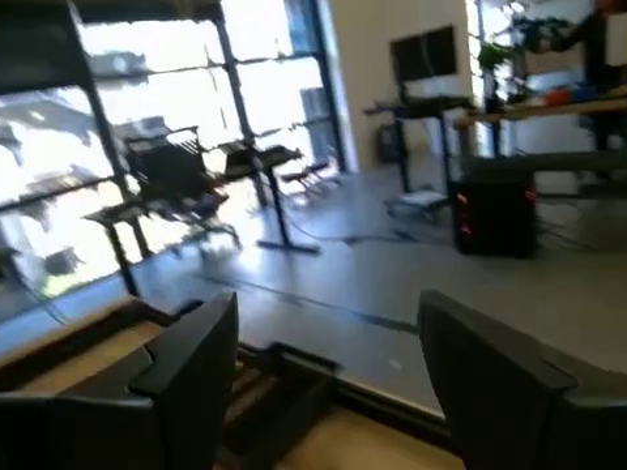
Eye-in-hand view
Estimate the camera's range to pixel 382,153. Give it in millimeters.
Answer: 5486 mm
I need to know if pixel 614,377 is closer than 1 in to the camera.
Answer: no
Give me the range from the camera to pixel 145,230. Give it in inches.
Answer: 145.6 in
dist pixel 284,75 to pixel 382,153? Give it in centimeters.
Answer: 159.8 cm
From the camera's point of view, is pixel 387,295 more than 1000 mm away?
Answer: yes
